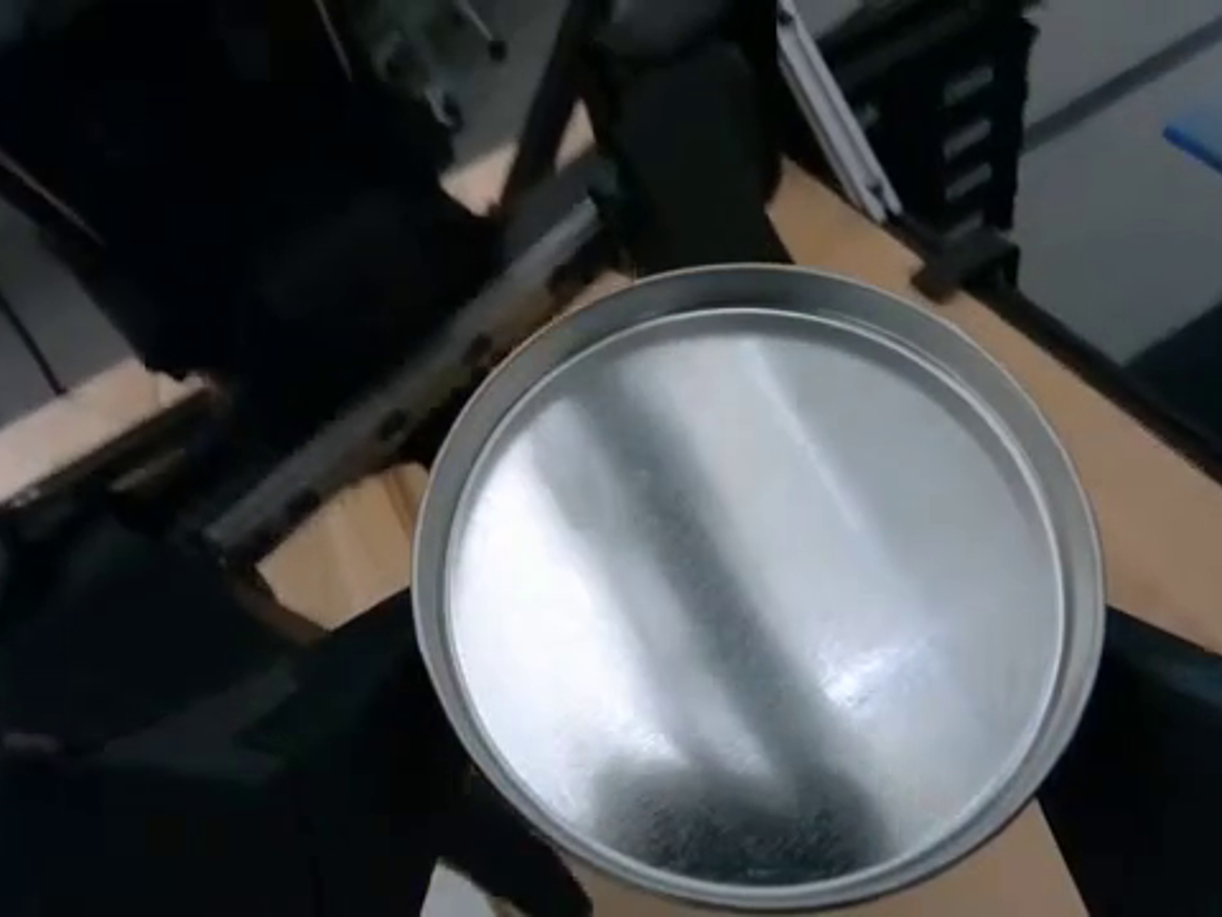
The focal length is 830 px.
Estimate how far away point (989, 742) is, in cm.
7.5
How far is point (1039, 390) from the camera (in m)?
0.415
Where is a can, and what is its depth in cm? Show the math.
Position in the image: (754, 587)
Endpoints: (413, 590), (1103, 590)
Apparent size = 1103 - 413 = 690 px
Actual size ~ 6.8 cm
Depth = focal length * actual size / apparent size = 830 * 6.8 / 690 = 8.2 cm
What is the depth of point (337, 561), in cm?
46.9
